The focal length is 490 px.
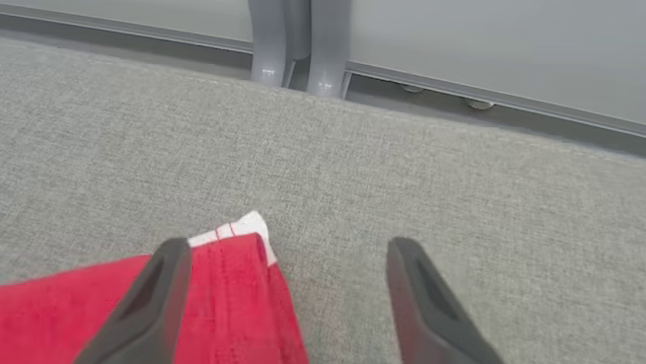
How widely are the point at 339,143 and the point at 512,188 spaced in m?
0.067

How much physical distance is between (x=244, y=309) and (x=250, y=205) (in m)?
0.049

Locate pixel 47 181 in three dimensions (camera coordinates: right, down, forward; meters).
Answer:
(-0.107, -0.001, 0.180)

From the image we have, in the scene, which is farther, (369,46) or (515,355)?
(369,46)

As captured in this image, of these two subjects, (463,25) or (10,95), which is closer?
(10,95)

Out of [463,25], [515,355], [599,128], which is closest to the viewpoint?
[515,355]

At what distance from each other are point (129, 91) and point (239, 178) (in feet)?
0.231

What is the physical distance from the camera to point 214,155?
192 mm

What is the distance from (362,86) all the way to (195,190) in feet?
1.340

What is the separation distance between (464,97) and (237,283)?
450mm

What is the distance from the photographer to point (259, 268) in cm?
14.9

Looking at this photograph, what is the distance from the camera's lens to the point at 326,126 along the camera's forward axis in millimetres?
202

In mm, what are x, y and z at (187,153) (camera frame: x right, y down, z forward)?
(-55, -12, 192)

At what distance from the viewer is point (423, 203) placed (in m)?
0.182

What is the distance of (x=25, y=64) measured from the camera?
0.711 feet

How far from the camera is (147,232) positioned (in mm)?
170

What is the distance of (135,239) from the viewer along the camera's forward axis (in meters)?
0.168

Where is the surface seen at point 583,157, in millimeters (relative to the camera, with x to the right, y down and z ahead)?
(100, -9, 198)

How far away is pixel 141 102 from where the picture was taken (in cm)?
20.7

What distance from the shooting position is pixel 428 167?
19.1cm

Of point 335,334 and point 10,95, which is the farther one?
point 10,95

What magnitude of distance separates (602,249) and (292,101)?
5.04 inches

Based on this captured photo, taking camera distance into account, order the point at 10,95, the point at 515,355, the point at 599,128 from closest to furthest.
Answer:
the point at 515,355
the point at 10,95
the point at 599,128
